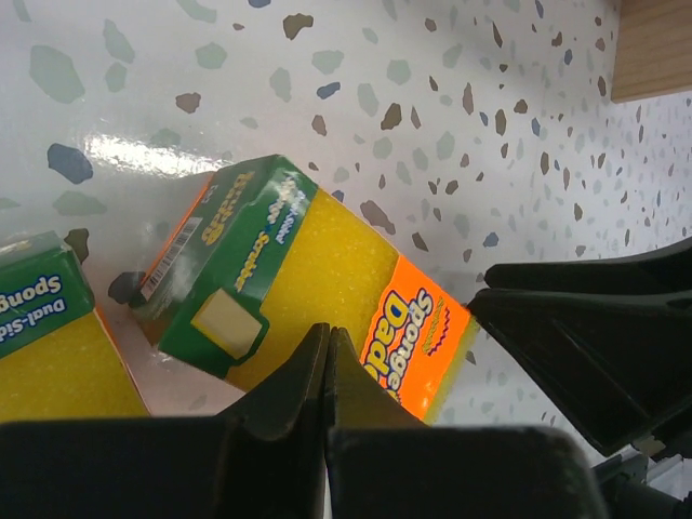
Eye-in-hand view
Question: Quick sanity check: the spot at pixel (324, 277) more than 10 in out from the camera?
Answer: No.

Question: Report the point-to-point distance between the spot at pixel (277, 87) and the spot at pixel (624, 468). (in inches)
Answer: It's about 23.2 in.

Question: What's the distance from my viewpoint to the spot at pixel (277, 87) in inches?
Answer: The depth is 8.0 in.

